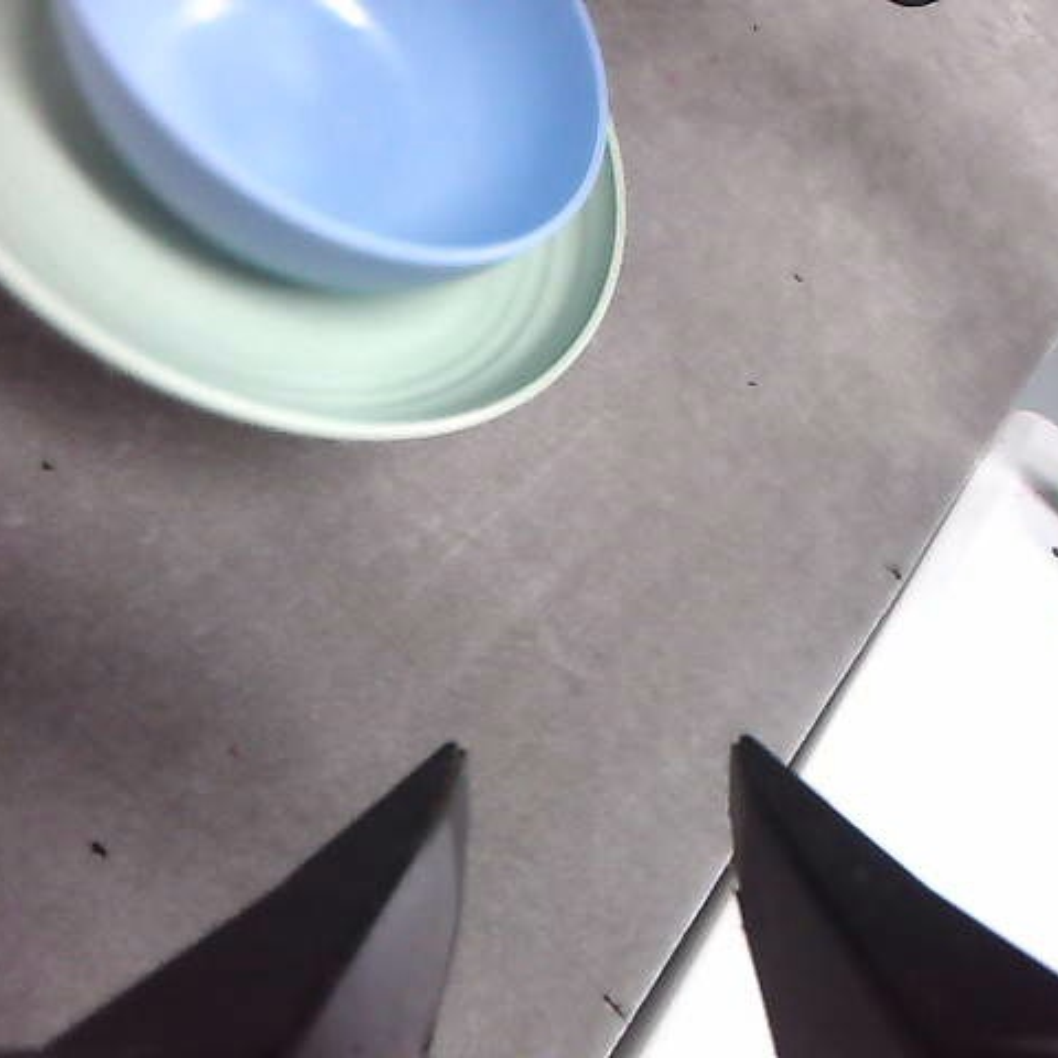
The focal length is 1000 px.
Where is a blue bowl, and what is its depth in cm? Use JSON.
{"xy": [358, 144], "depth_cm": 34.7}
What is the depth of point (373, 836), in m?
0.10
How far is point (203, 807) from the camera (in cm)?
29.4
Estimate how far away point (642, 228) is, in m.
0.48
